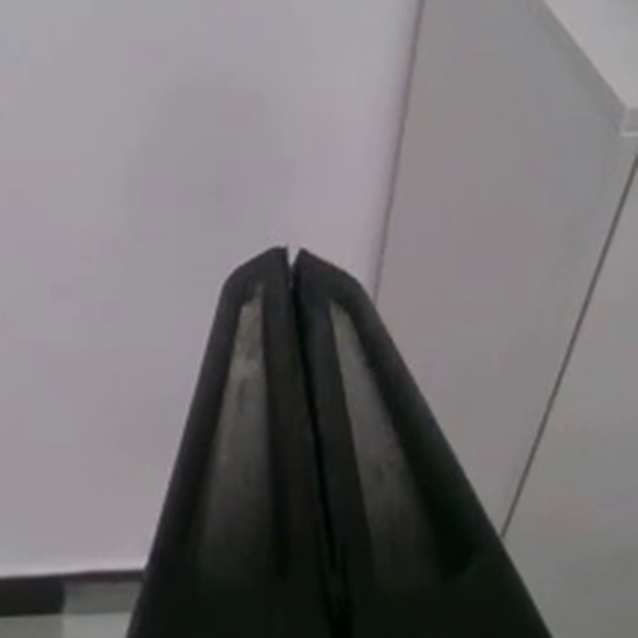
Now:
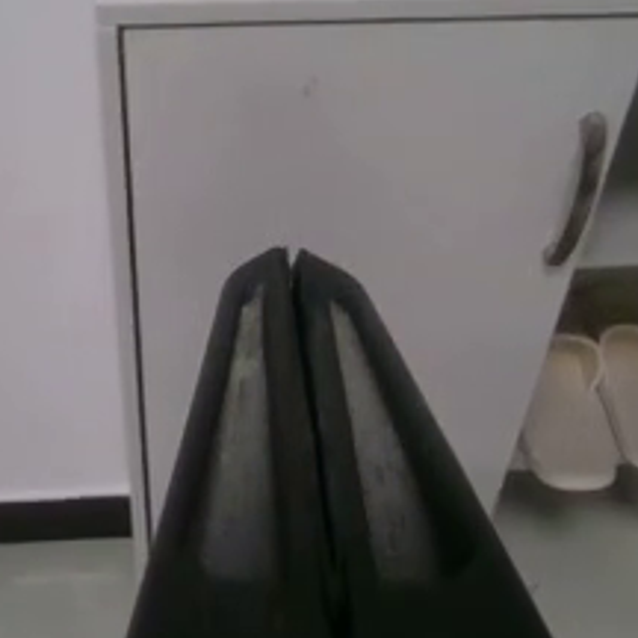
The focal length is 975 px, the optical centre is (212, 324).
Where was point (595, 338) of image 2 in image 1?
out of view
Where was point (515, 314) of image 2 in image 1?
out of view
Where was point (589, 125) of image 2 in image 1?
out of view
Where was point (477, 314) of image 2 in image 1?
out of view
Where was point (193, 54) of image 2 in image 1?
out of view
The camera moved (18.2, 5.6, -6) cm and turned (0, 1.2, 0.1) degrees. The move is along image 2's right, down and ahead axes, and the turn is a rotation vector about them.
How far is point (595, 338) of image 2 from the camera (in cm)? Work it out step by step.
Match in image 1: out of view, so can't triangulate
Depth ≈ 83.7 cm
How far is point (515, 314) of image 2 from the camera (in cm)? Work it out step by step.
Match in image 1: out of view, so can't triangulate
Depth ≈ 54.5 cm
